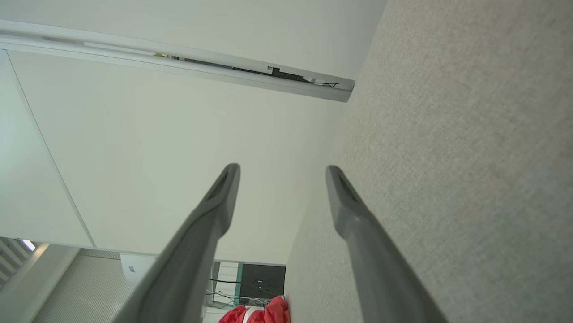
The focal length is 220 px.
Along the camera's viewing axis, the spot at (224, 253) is 115 cm out.
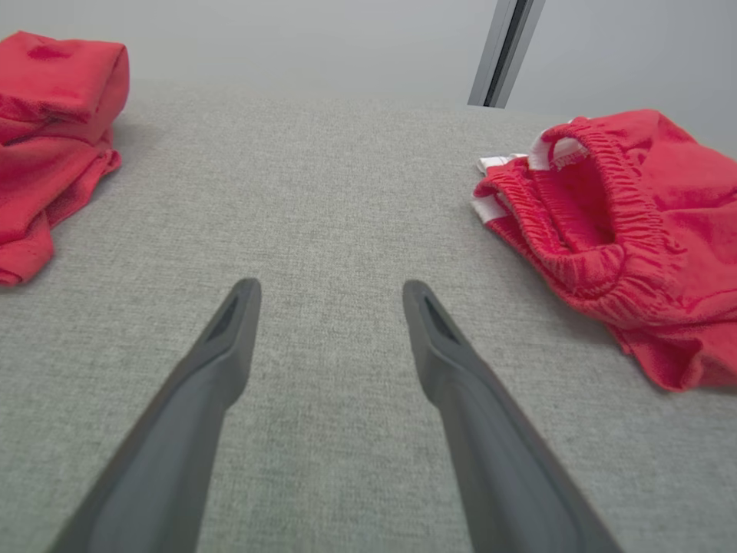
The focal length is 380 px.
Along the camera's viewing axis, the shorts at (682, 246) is 15 cm out.
